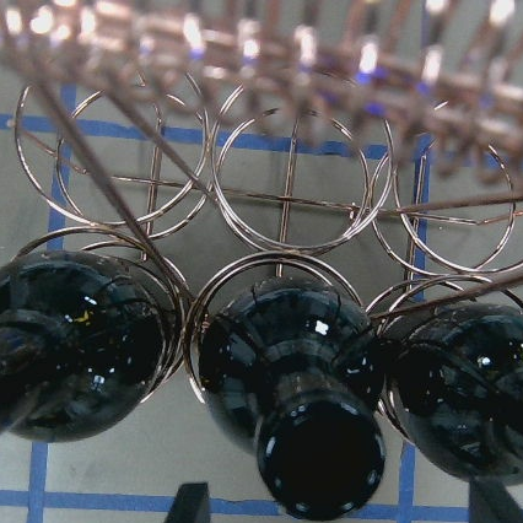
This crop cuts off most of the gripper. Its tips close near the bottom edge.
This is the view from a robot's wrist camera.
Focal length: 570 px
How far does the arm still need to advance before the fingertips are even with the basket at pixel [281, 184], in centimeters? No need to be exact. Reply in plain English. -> For the fingertips to be even with the basket at pixel [281, 184], the arm must advance 23 centimeters.
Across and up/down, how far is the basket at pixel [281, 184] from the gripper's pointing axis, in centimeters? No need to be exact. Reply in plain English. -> To center the basket at pixel [281, 184] on the tool axis, the gripper moves 2 centimeters to the left and 11 centimeters up.
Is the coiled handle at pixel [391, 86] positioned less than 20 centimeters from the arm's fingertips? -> Yes.
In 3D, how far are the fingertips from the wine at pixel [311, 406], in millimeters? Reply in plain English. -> The gap between the jaw tips and the wine at pixel [311, 406] is about 54 millimeters.
